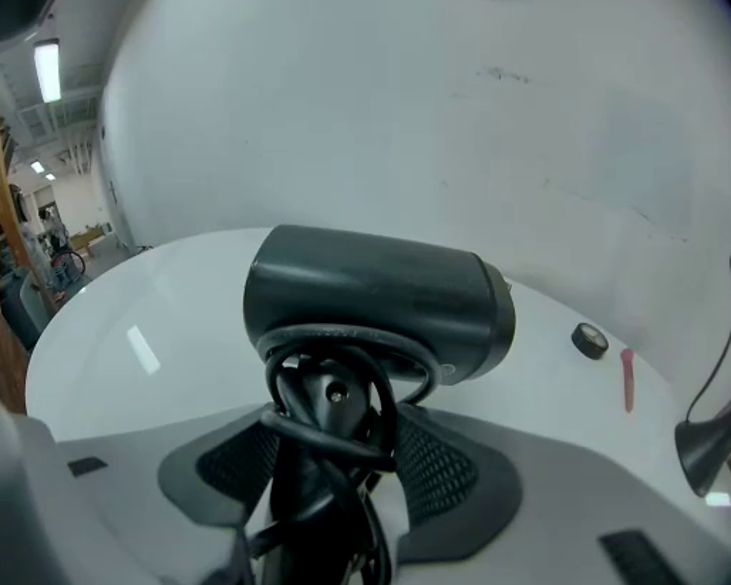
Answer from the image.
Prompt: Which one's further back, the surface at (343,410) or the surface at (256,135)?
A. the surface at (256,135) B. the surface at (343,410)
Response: A

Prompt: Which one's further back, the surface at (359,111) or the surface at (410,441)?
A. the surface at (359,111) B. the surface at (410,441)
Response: A

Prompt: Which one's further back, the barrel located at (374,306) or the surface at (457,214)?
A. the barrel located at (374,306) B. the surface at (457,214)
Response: B

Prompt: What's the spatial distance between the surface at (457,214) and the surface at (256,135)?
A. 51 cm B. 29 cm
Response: A

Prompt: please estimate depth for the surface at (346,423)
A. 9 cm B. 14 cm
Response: A

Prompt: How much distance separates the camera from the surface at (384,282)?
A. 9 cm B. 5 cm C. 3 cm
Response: A

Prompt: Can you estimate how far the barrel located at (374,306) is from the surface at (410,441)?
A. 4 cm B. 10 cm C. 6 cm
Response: C

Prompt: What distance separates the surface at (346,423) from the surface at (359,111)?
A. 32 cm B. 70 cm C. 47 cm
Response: C

